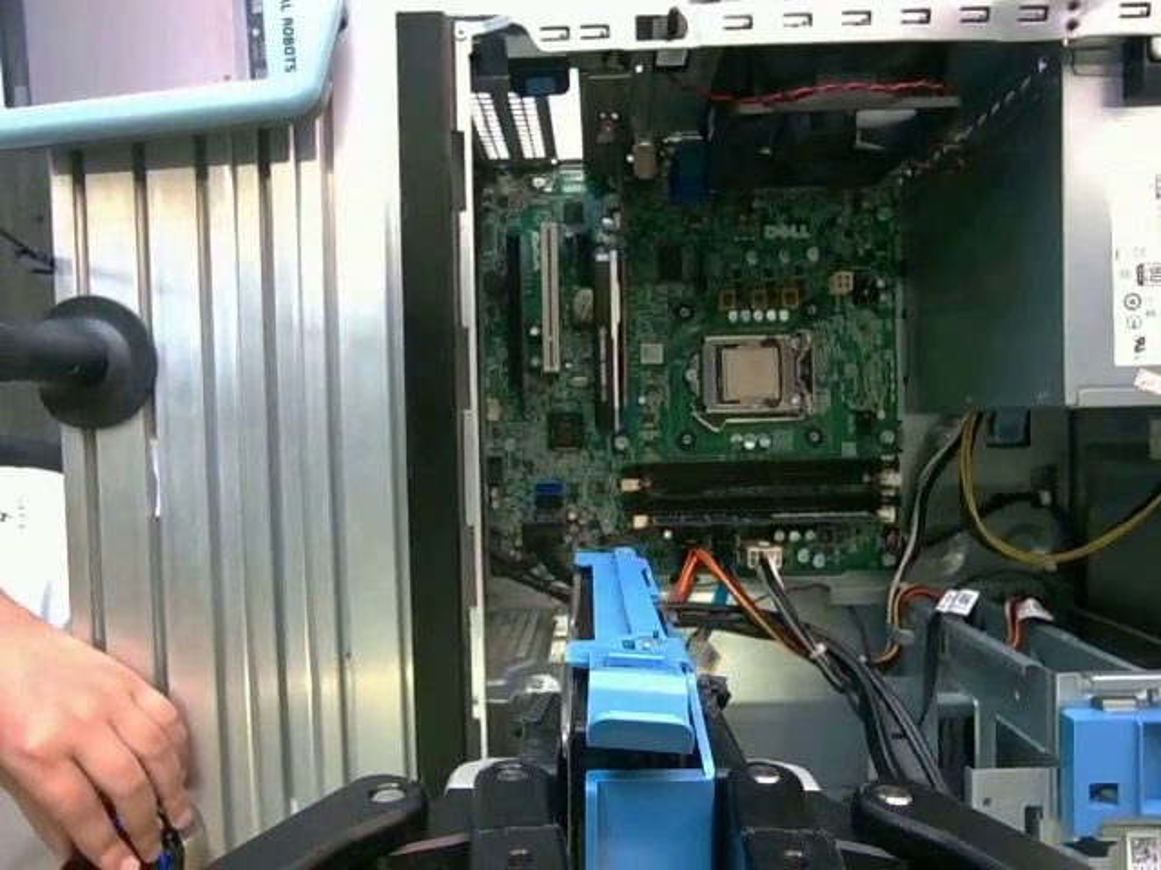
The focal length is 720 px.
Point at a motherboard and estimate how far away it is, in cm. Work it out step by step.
Pixel: (692, 372)
Edge pixels: (681, 548), (691, 202)
Span in pixels = sqrt((691 - 681)^2 + (548 - 202)^2) = 346 px
True span ≈ 20.3 cm
Distance = focal length * true span / span in pixels = 720 * 20.3 / 346 = 42.2 cm
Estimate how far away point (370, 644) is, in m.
0.448
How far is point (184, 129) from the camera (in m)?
0.415
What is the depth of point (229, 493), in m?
0.449
